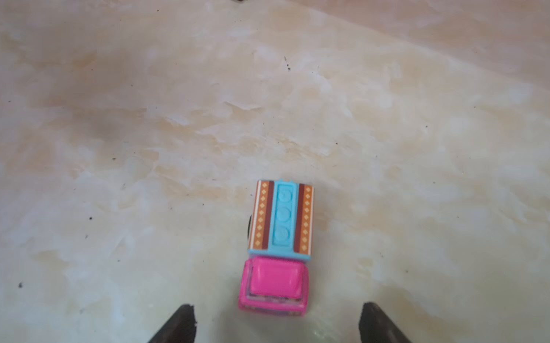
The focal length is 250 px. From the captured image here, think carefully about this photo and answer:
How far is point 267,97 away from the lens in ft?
0.56

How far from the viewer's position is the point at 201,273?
122 mm

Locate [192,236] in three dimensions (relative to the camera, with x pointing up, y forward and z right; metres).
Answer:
(-0.032, 0.131, -0.043)

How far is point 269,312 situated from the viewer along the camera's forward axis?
0.370 ft

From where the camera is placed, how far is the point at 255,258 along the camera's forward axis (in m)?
0.10

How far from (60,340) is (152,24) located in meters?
0.21

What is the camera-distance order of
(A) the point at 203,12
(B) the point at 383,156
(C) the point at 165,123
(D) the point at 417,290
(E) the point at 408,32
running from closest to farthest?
(D) the point at 417,290
(B) the point at 383,156
(C) the point at 165,123
(E) the point at 408,32
(A) the point at 203,12

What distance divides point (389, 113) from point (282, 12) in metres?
0.12

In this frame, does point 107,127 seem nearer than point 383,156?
No

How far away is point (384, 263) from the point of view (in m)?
0.12

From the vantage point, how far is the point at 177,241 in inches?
5.11

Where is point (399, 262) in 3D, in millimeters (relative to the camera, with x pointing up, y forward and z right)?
(-42, 119, 61)

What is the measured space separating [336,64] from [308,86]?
0.094 feet

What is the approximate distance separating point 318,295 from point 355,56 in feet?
0.51

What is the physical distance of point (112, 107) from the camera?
17.4cm

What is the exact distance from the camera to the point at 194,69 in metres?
0.19

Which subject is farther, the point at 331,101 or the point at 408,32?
the point at 408,32

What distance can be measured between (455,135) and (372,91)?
56 mm

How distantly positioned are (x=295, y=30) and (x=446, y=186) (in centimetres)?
15.2

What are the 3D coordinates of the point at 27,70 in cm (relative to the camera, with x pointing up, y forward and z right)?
(7.4, 19.5, -19.3)

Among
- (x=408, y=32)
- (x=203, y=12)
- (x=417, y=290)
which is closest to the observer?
(x=417, y=290)

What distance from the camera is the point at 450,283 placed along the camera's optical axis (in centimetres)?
11.4

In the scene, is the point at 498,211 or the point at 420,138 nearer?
the point at 498,211
